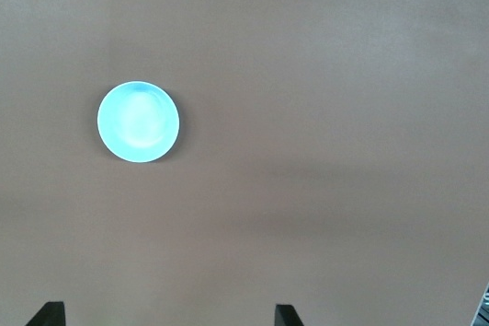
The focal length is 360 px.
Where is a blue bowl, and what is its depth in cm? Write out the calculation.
Position in the image: (138, 115)
Edges: (97, 122), (178, 122)
Size in the image = 178 − 97 = 81 px
Actual size ≈ 12.1 cm
Depth = focal length × actual size ÷ size in the image = 360 × 12.1 ÷ 81 = 53.8 cm
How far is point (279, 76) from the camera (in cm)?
55.7
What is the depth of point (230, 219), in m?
0.628
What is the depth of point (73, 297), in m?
0.659
